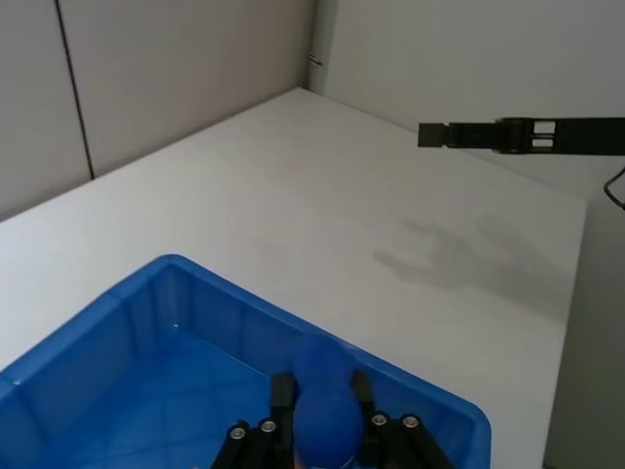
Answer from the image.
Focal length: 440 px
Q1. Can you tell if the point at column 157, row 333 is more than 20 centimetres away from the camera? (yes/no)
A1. Yes.

